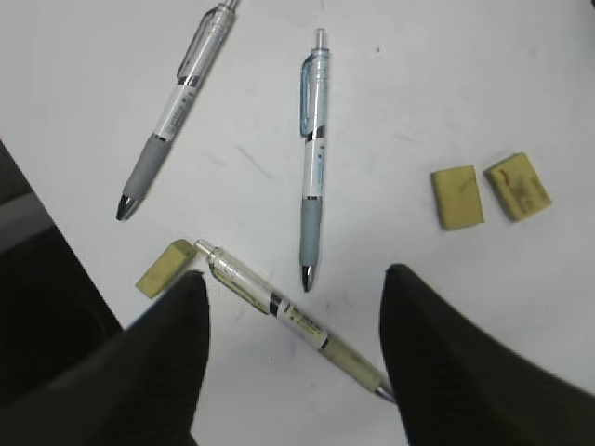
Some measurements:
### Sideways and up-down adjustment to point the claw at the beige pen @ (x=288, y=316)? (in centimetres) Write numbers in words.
Left zero centimetres, down nine centimetres

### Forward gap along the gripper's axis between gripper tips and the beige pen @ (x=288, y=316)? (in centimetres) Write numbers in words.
Eleven centimetres

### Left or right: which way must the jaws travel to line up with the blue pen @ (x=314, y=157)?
Right

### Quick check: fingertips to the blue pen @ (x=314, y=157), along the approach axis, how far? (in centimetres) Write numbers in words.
Fourteen centimetres

